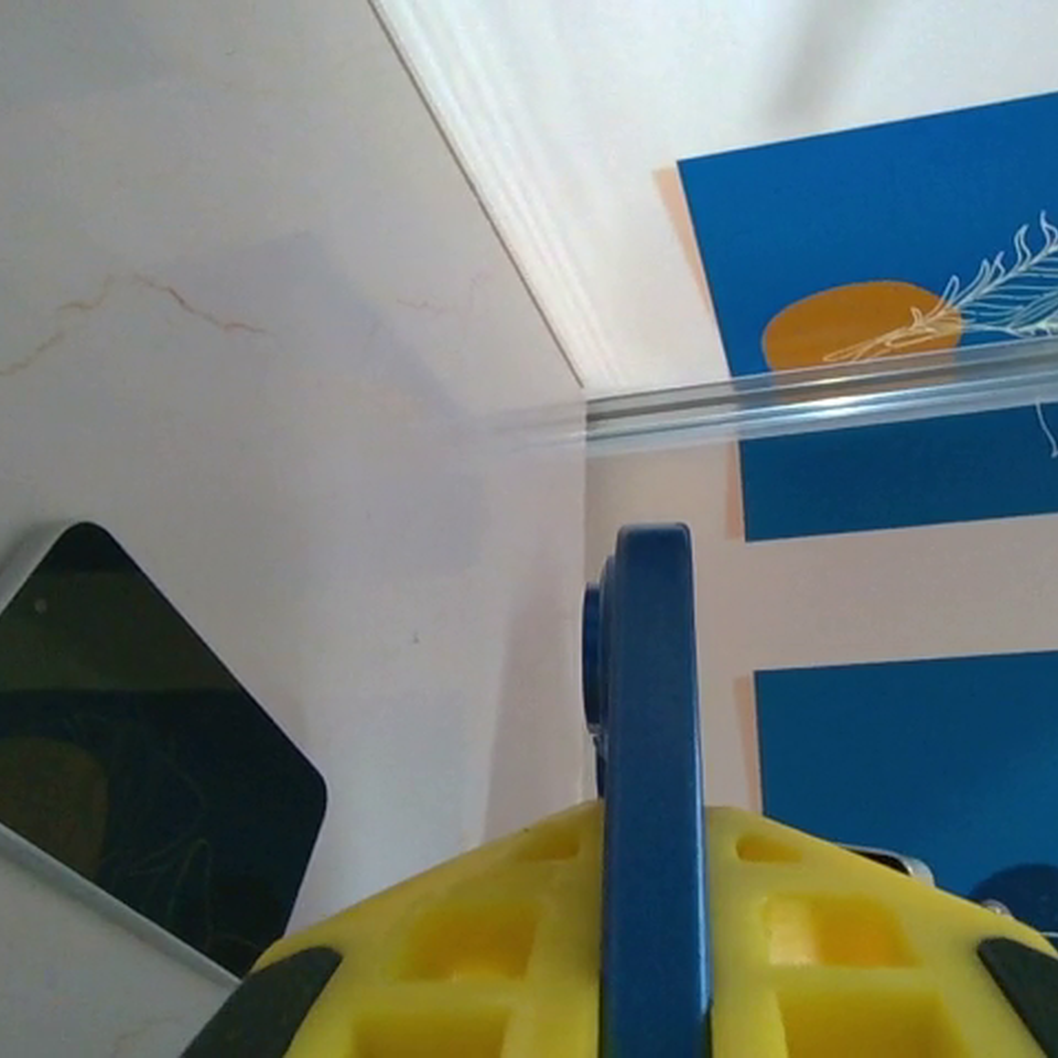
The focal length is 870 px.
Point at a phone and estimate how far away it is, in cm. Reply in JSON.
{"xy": [98, 728], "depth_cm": 21.4}
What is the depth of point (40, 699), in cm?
19.9
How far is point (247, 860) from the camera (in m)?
0.264
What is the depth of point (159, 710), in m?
0.234
